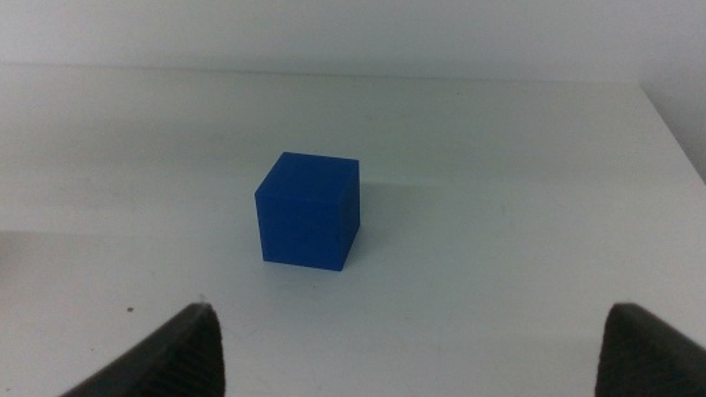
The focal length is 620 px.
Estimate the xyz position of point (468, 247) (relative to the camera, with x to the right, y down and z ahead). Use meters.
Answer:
(0.077, 0.032, 0.409)

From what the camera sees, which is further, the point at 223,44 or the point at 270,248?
the point at 223,44

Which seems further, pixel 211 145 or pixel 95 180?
pixel 211 145

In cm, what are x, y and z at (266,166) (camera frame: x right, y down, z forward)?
(-6.9, -2.5, 49.2)

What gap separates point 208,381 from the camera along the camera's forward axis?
11.0 cm

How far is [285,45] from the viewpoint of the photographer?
638 millimetres

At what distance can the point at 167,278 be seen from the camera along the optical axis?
15.17 inches

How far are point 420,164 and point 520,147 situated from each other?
0.093 metres

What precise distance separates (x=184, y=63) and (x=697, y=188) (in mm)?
503

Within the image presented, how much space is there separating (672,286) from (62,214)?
0.403 m

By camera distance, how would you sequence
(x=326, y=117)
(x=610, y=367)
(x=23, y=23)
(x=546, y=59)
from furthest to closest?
(x=23, y=23), (x=546, y=59), (x=326, y=117), (x=610, y=367)

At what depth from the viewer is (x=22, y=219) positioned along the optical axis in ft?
1.419

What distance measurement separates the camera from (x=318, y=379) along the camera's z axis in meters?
0.322

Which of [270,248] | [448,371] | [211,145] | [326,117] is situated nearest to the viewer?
[448,371]

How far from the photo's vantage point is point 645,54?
0.600m

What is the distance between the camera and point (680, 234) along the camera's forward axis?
1.364ft

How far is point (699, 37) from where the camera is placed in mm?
584

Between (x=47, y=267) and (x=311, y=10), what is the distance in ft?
1.147

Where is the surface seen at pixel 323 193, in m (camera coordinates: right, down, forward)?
(-0.017, -0.003, 0.356)

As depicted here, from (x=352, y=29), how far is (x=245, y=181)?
22.8 cm

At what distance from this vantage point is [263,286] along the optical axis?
0.378m

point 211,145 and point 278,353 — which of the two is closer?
point 278,353

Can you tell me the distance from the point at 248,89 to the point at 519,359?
38.5 cm
